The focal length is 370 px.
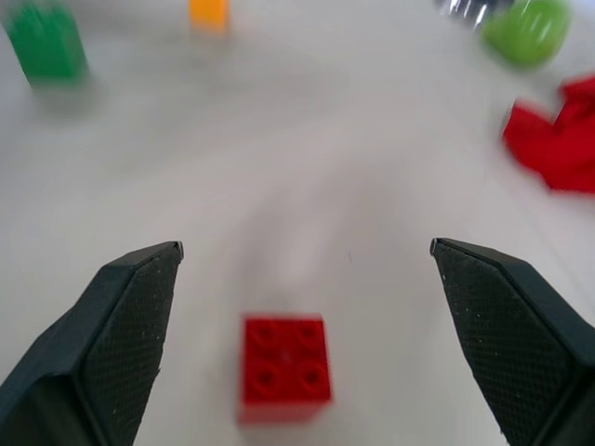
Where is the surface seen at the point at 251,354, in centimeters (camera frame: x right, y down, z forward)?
(-1.5, 4.8, 13.2)

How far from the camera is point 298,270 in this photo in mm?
195

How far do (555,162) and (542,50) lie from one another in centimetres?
18.1

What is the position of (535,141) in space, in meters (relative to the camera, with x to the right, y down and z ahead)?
(0.189, -0.063, 0.286)

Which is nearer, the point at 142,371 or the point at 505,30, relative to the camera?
the point at 142,371

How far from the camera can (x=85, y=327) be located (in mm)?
60

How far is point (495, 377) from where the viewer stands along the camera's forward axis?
0.074m

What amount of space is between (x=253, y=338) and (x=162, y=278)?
0.058 m

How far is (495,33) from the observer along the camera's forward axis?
1.346ft

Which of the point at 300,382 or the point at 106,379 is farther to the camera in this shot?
the point at 300,382

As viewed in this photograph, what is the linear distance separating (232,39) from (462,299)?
0.979ft

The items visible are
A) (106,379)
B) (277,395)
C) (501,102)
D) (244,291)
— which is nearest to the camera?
(106,379)

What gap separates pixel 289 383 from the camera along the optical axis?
0.127 metres

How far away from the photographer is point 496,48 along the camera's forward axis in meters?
0.413

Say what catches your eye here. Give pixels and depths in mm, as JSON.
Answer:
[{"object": "red cube", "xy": [284, 365], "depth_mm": 130}]

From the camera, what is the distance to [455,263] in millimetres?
93

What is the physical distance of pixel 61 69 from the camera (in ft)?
0.782

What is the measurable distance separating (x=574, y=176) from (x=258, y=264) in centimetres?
25.8
